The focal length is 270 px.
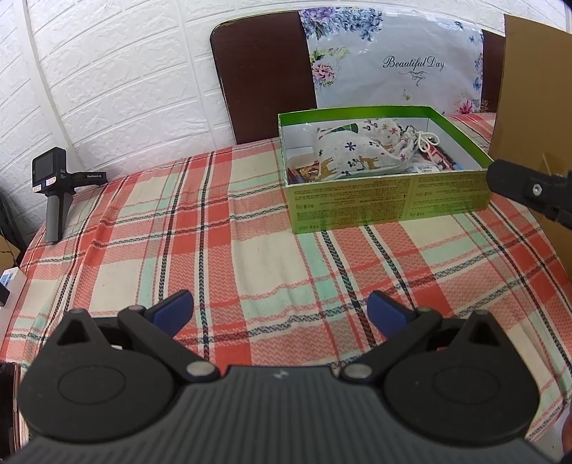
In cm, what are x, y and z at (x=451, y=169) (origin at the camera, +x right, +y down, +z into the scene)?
(24.0, -8.4, 30.7)

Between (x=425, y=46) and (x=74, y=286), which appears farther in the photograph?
(x=425, y=46)

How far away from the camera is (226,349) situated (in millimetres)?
209

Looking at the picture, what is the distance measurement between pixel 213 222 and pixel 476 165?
0.361 metres

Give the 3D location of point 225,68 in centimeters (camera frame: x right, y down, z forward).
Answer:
(-9.3, -28.3, 39.9)

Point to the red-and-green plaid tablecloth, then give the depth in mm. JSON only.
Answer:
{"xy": [250, 249], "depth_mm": 287}

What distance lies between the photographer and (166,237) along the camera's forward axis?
0.323 m

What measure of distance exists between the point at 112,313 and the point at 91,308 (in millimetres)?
41

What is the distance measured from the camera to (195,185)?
405mm

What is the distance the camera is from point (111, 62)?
347 millimetres

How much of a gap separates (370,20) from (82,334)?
22.13 inches

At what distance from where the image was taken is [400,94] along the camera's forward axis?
46.2 centimetres

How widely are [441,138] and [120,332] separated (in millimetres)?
464

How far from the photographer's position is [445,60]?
409mm

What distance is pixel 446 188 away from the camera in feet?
0.816

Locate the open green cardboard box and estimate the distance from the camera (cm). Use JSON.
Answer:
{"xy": [386, 199], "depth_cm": 25.9}

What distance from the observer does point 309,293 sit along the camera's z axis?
0.773 feet

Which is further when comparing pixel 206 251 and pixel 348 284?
pixel 206 251

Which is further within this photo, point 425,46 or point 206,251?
point 425,46
